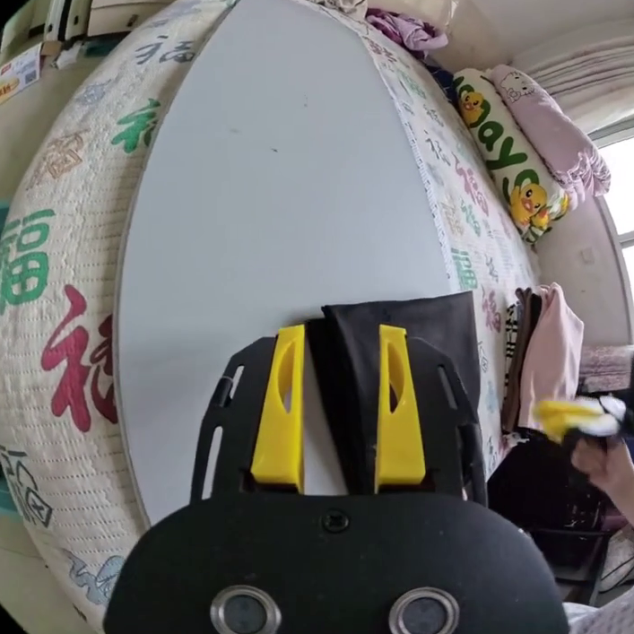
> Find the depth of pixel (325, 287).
Approx. 9.9 inches.
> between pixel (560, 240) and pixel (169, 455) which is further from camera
Pixel (560, 240).
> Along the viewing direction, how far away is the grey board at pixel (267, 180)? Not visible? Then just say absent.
Approx. 9.5 inches.
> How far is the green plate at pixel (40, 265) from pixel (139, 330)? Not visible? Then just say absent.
absent
